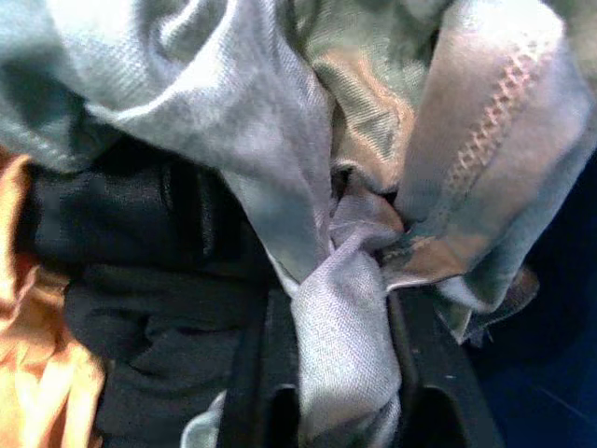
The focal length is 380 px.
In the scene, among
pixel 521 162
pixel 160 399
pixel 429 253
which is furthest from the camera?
pixel 160 399

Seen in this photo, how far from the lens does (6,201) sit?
0.091m

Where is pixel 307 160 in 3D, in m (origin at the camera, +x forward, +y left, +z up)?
(0.073, -0.002, 0.011)

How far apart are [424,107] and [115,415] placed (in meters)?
0.124

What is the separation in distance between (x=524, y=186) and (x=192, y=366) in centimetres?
9.5

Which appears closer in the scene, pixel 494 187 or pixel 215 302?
pixel 494 187

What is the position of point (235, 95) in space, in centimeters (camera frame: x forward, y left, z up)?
(5.9, 1.0, 1.9)

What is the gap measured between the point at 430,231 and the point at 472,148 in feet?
0.075

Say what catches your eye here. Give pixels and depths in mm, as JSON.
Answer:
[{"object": "pale green cloth", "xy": [340, 365], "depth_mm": 64}]

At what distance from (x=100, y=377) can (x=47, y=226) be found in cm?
5.8

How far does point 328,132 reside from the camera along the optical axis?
81mm

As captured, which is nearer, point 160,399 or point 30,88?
point 30,88

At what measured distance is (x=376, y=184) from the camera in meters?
0.086

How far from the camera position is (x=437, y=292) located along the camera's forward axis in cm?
8.8

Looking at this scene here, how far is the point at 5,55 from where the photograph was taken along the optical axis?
0.192 feet

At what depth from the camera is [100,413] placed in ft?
0.391

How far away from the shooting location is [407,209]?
3.32 inches

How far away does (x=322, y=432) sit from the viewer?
0.062m
